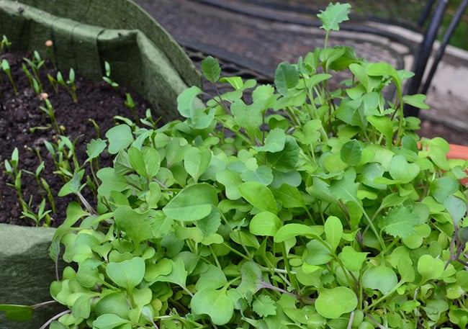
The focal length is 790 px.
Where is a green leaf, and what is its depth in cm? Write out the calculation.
Location: (192, 203)
Edge pixels: (165, 214), (216, 192)
Span in pixels = √((216 − 165)² + (214 − 192)²) = 56 px
True span ≈ 2.7 cm
Distance = focal length × true span ÷ span in pixels = 790 × 2.7 ÷ 56 = 38.1 cm
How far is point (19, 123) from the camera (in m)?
0.580
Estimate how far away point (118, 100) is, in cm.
60.1
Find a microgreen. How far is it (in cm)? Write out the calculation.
Location: (35, 70)
Edge pixels: (33, 52), (37, 94)
Span in pixels = √((37 − 33)² + (94 − 52)²) = 42 px
True span ≈ 3.3 cm
Distance = focal length × true span ÷ span in pixels = 790 × 3.3 ÷ 42 = 62.1 cm
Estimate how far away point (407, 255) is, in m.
0.411
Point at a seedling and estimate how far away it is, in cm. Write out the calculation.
Location: (16, 177)
Edge pixels: (13, 150), (24, 212)
Span in pixels = √((24 − 13)² + (212 − 150)²) = 63 px
True span ≈ 4.0 cm
Distance = focal length × true span ÷ span in pixels = 790 × 4.0 ÷ 63 = 50.2 cm
